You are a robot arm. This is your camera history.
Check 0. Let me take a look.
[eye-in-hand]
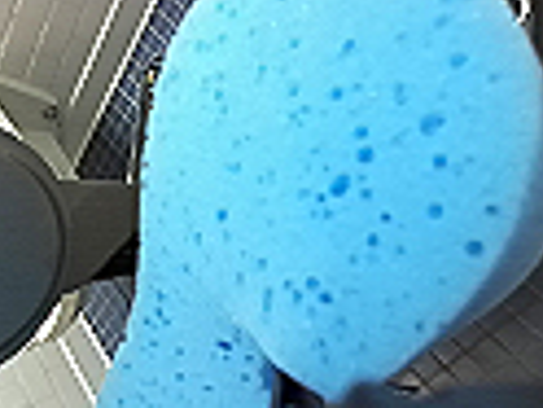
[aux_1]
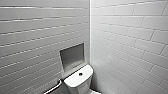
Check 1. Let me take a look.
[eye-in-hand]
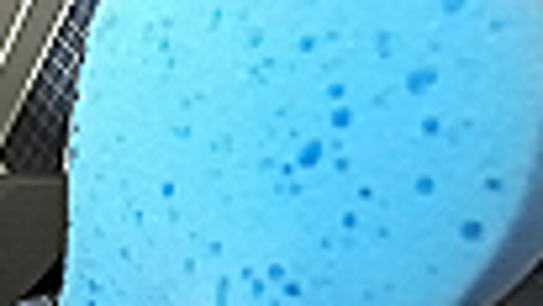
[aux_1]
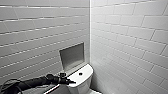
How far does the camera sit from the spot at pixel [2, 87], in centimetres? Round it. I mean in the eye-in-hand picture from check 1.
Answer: 121 cm.
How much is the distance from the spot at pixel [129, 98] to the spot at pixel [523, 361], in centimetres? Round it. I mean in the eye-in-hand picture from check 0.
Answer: 111 cm.
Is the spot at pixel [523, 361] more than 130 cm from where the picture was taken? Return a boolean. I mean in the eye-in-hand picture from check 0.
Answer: False
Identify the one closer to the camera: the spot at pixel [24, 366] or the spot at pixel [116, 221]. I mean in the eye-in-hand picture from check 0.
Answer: The spot at pixel [116, 221].
